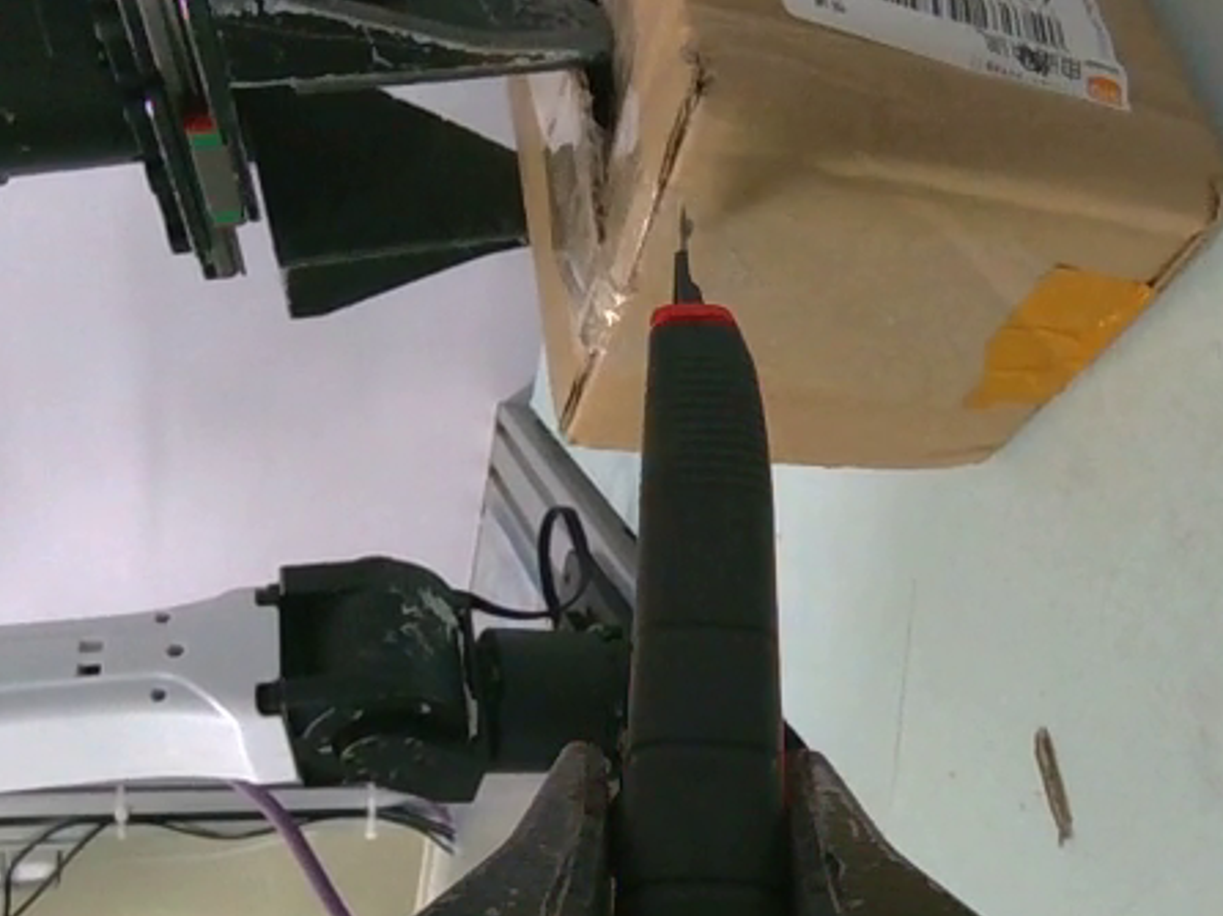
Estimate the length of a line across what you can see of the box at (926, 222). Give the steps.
Real span ≈ 14.7 cm
Endpoints: (527, 222), (1221, 222)
Span in the image = 1221 − 527 = 694 px
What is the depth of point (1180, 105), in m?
0.233
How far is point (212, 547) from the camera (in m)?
0.754
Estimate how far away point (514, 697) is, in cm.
48.3
